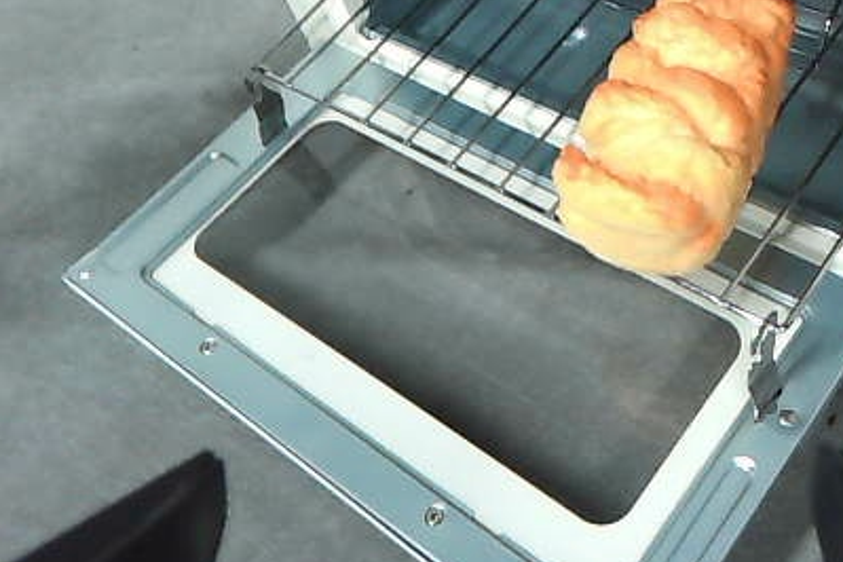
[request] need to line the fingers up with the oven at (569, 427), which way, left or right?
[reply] Right.
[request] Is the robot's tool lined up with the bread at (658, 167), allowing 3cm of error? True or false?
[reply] False.
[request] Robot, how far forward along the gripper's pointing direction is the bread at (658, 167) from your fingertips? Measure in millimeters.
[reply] 171mm.
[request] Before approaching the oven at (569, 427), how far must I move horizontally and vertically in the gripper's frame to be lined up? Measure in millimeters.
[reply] Right by 20mm / down by 130mm.
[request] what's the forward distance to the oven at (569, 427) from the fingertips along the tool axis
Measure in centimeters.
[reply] 22.1cm.
